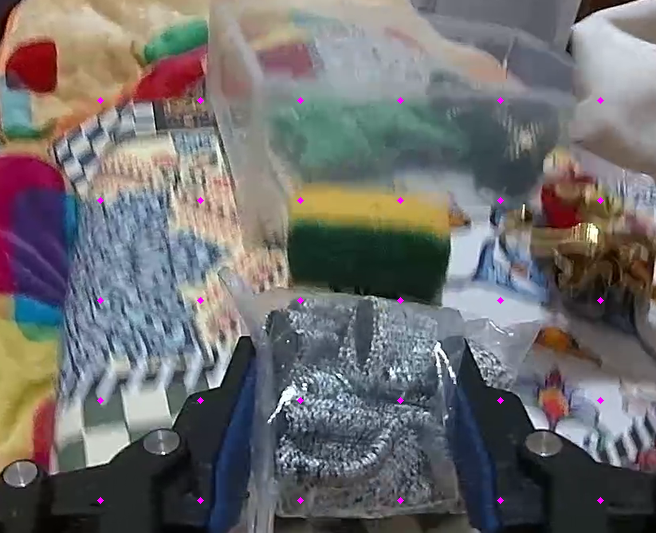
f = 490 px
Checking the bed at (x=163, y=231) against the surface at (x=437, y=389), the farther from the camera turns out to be the bed at (x=163, y=231).
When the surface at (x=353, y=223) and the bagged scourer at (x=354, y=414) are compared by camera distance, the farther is the surface at (x=353, y=223).
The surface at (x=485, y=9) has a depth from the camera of 1.90 meters.
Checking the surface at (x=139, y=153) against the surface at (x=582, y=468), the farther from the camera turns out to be the surface at (x=139, y=153).
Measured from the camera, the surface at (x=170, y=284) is 0.19 meters away.
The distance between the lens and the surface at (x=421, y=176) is 0.23 meters.
